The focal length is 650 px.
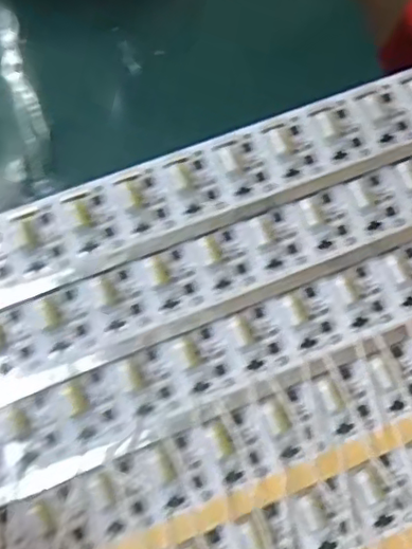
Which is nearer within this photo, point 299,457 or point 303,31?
point 299,457

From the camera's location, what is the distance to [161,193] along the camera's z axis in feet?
0.924

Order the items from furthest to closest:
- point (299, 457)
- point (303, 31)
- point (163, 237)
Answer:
point (303, 31) > point (163, 237) > point (299, 457)

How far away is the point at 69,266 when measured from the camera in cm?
27.6

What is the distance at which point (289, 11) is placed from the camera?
0.314m

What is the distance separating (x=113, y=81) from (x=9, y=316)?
0.115 m

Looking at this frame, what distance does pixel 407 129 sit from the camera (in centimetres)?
28.0

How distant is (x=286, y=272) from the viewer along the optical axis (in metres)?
0.267

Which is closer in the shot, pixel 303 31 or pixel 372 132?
pixel 372 132

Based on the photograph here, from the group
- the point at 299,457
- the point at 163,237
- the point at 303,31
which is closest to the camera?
the point at 299,457

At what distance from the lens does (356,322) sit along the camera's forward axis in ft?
0.849

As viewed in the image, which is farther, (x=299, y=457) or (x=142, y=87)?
(x=142, y=87)

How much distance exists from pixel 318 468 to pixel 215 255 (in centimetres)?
9.0

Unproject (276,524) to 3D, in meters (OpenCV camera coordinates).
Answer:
(0.026, 0.091, 0.242)

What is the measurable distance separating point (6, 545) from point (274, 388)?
0.110 metres

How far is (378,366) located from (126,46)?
185mm

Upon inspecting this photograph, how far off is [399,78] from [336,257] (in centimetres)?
9.2

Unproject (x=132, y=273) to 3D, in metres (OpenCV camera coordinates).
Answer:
(-0.029, -0.001, 0.273)

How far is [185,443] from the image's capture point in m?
0.252

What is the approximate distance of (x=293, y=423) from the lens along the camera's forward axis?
247 millimetres

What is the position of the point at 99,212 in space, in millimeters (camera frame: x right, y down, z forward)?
(-44, -27, 282)

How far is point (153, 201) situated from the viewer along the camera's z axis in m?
0.281

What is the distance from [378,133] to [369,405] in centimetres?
11.8
